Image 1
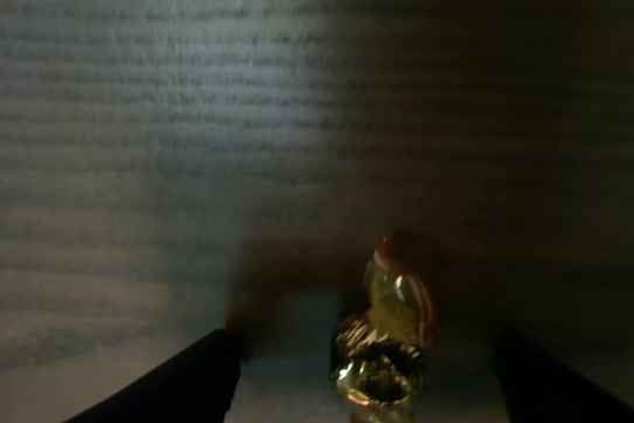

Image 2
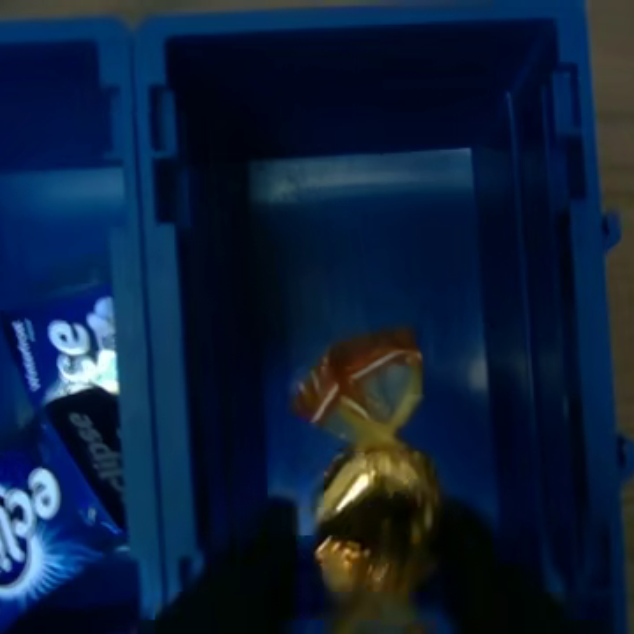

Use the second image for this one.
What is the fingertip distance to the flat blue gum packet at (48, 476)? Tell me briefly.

Distance is 9.6 cm.

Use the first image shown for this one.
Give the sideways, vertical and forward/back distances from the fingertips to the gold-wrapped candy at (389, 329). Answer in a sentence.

The fingertips need to go 0.3 cm to the right, 1.4 cm up and 1.2 cm back.

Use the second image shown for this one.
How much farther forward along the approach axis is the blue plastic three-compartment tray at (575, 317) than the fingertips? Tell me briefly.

The blue plastic three-compartment tray at (575, 317) is 4.0 cm ahead.

